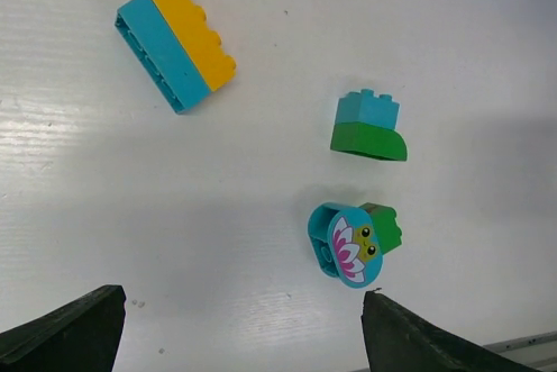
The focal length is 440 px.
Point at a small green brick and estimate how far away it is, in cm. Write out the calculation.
Position in the image: (356, 138)
Opposite edges: (332, 133), (405, 148)
Apparent size = sqrt((405 - 332)^2 + (148 - 133)^2) = 75 px
True size: about 5.3 cm
Distance from the camera = focal length * true size / apparent size = 440 * 5.3 / 75 = 31.1 cm
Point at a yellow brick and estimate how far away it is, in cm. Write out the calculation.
Position in the image: (184, 16)
Opposite edges: (178, 41), (206, 23)
Apparent size = sqrt((206 - 178)^2 + (41 - 23)^2) = 33 px
True size: about 1.9 cm
Distance from the camera = focal length * true size / apparent size = 440 * 1.9 / 33 = 25.3 cm
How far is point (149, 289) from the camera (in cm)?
30.6
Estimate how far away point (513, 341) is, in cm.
45.6
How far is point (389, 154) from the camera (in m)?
0.316
